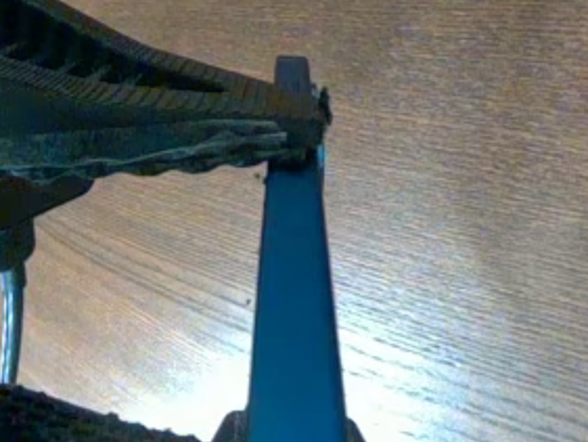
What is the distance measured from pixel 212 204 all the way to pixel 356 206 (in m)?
0.084

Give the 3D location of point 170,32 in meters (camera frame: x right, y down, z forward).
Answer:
(-0.058, -0.089, 0.318)

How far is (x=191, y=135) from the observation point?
89mm

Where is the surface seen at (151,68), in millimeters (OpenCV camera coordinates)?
(-21, -23, 102)

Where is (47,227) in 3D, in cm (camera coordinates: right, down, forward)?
(-15.4, 0.4, 42.7)

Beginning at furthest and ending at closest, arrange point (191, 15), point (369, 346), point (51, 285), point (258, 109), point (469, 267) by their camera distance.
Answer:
1. point (51, 285)
2. point (191, 15)
3. point (369, 346)
4. point (469, 267)
5. point (258, 109)

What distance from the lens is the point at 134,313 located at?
1.209ft

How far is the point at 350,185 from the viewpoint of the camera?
253mm

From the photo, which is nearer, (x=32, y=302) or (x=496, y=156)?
(x=496, y=156)

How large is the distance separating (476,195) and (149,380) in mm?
221

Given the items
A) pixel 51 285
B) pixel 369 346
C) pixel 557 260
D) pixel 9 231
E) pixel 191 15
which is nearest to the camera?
pixel 9 231

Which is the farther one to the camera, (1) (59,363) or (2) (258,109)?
(1) (59,363)

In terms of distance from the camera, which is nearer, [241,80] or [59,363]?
[241,80]

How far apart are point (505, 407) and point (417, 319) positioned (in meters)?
0.041

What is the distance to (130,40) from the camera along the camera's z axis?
0.106 m

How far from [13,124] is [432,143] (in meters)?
0.168

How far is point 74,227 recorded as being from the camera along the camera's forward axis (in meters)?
0.404

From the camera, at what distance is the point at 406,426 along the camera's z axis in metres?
0.248

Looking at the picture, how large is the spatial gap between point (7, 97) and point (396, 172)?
174mm

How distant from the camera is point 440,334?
0.233 meters

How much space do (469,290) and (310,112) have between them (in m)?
0.144

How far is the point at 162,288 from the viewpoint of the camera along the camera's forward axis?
1.141 feet

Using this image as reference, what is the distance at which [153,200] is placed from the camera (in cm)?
34.3
